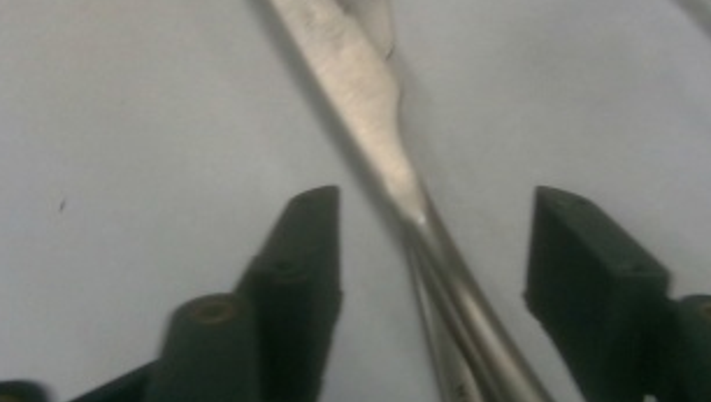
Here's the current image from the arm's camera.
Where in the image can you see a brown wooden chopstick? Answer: Can't see any brown wooden chopstick
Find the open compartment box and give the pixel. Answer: No open compartment box in this image
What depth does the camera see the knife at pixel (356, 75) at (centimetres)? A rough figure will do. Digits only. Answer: 16
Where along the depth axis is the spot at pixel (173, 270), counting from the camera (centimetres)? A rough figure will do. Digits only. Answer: 15
